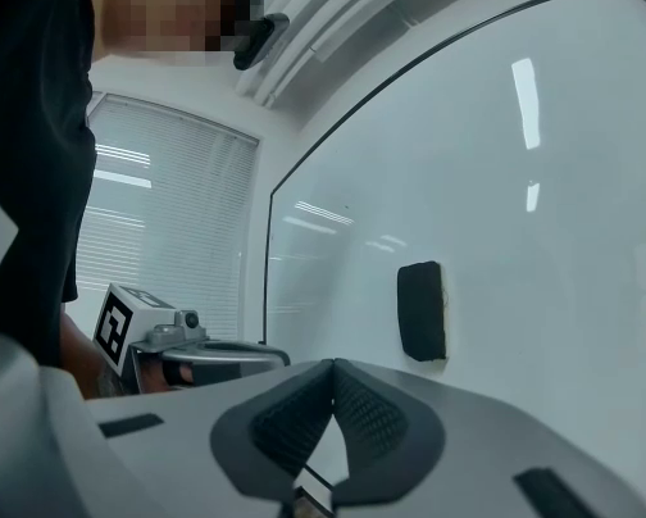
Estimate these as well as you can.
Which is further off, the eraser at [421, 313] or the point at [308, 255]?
The point at [308, 255].

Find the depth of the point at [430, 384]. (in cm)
6.7 centimetres.

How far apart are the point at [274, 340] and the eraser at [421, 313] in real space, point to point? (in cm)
48.8 centimetres.

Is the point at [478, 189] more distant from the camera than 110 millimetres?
Yes.

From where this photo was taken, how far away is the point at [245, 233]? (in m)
1.074 metres.

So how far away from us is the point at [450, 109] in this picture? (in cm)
22.3 centimetres.

